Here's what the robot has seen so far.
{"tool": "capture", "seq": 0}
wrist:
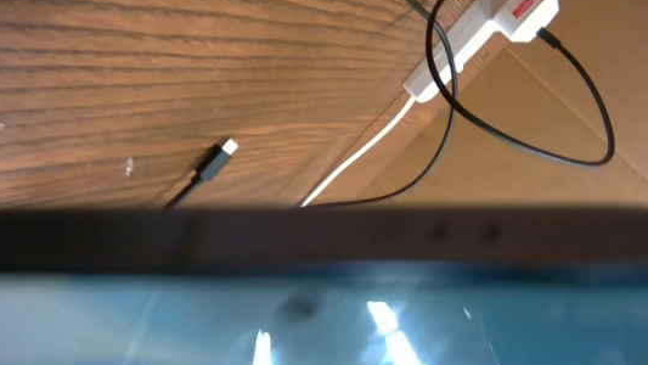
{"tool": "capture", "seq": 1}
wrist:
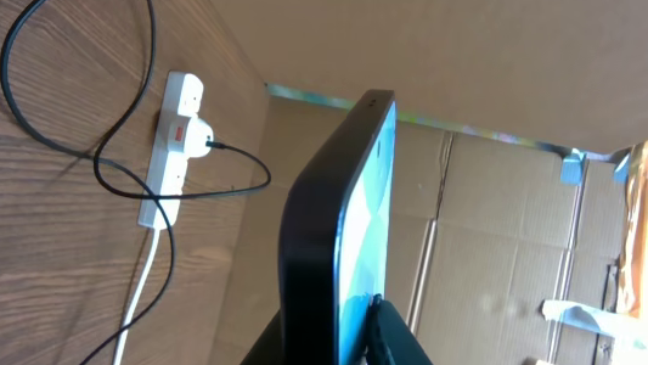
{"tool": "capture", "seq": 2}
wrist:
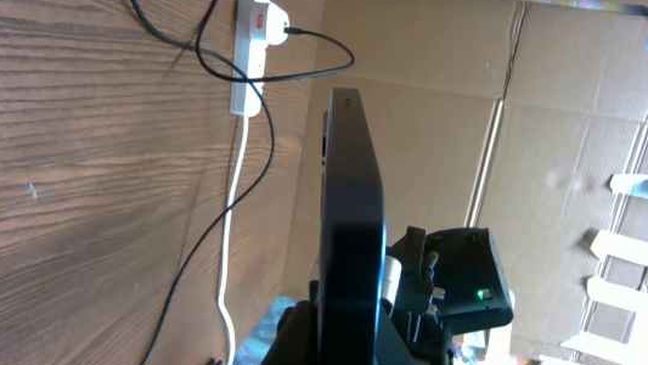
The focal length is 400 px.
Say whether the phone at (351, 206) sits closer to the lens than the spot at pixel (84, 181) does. yes
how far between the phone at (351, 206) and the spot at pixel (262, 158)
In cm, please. approximately 67.5 cm
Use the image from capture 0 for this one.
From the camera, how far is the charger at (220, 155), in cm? approximately 22.8 cm
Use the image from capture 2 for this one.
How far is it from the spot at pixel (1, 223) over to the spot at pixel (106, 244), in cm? approximately 10.6 cm
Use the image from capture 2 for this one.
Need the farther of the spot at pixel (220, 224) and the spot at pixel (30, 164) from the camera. the spot at pixel (220, 224)
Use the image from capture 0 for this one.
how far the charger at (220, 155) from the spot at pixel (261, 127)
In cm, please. approximately 3.8 cm
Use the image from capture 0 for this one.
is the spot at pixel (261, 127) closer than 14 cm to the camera no
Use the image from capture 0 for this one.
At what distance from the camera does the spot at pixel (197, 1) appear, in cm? approximately 13.5 cm
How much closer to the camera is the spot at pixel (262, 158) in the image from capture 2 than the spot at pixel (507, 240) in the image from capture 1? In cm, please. 16.4 cm
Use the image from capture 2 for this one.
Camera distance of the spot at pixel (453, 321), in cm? approximately 28.9 cm
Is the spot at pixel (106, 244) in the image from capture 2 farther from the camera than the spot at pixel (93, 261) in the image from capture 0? yes
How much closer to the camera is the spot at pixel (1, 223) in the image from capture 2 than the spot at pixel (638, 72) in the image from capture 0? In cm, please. 40.8 cm
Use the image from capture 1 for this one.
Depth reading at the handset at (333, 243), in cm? approximately 5.5 cm
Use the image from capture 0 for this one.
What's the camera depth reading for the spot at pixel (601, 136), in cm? approximately 70.7 cm
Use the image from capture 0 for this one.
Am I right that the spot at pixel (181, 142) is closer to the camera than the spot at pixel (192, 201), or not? yes
